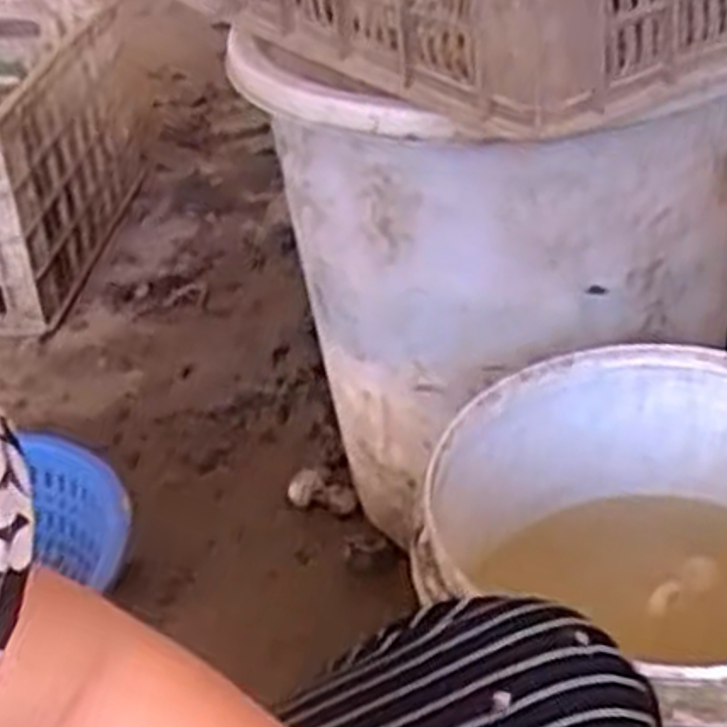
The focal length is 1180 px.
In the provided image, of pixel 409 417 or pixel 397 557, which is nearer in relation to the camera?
pixel 409 417

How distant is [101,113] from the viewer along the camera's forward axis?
6.290 feet

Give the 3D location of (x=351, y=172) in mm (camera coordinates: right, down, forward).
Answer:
(-9, -145, 892)

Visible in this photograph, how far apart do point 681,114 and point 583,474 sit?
0.281m

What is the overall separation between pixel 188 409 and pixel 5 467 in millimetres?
1128

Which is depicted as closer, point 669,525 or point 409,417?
point 669,525

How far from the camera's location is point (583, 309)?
927mm

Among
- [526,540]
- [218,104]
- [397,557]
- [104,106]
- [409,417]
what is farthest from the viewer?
[218,104]

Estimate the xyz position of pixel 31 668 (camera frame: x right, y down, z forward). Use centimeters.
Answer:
(-9.2, 8.4, 35.1)

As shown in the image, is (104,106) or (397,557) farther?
(104,106)

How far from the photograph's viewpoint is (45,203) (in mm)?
1645

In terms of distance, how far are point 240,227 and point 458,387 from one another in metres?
0.974

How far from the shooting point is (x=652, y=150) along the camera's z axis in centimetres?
85.0

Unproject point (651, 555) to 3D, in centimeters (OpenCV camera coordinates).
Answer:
(20.8, 13.8, 86.1)

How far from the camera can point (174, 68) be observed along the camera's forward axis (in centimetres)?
261.8

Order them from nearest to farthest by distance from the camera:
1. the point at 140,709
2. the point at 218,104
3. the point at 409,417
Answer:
the point at 140,709 < the point at 409,417 < the point at 218,104

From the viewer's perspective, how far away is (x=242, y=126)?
87.84 inches

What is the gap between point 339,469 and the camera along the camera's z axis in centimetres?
131.1

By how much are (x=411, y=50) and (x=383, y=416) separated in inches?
14.61

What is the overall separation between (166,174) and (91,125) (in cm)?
24.5

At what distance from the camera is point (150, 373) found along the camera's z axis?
1537 mm

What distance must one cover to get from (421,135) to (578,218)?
14.4cm

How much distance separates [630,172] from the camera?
0.854m
